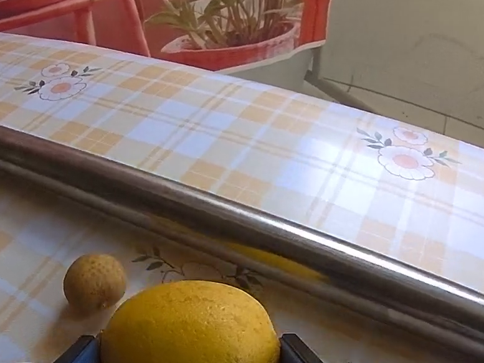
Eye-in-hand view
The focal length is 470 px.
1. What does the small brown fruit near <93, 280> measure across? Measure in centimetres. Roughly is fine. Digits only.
3
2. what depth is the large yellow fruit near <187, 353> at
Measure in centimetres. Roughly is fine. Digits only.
12
